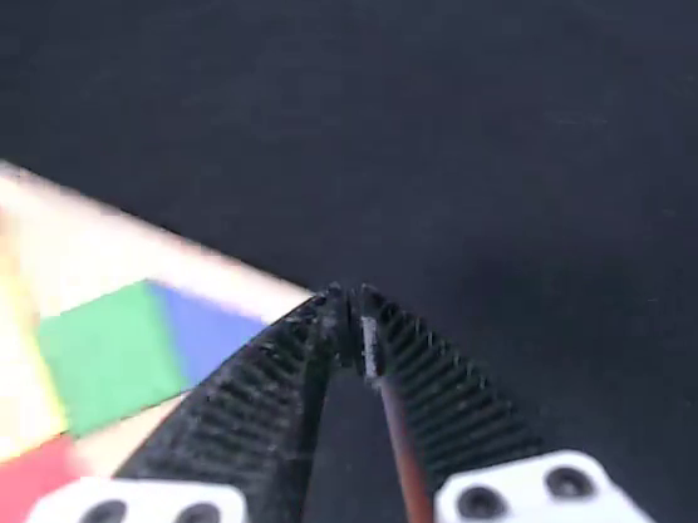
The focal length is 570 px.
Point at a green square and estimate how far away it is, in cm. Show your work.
Position in the image: (106, 356)
Opposite edges: (87, 303), (133, 413)
Size in the image = √((133 − 87)² + (413 − 303)²) = 119 px
Physical size ≈ 3.6 cm
Depth = focal length × physical size / size in the image = 570 × 3.6 / 119 = 17.2 cm
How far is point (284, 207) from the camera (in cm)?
18.3
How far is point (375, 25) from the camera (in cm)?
18.8
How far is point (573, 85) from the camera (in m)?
0.199
